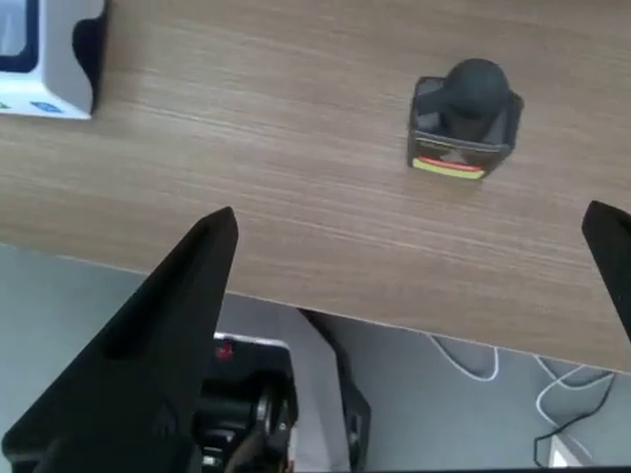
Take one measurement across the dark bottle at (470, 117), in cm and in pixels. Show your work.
Actual size ≈ 6.1 cm
Endpoints: (410, 106), (518, 127)
Size in pixels = sqrt((518 - 410)^2 + (127 - 106)^2) = 110 px
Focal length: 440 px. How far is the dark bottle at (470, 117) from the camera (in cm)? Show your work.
Depth = focal length * actual size / size in pixels = 440 * 6.1 / 110 = 24.4 cm
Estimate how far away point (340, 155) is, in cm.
36.3
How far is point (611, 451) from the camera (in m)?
1.05
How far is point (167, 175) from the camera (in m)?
0.37
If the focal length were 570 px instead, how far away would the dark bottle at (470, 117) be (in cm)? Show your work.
Depth = focal length * actual size / size in pixels = 570 * 6.1 / 110 = 31.6 cm
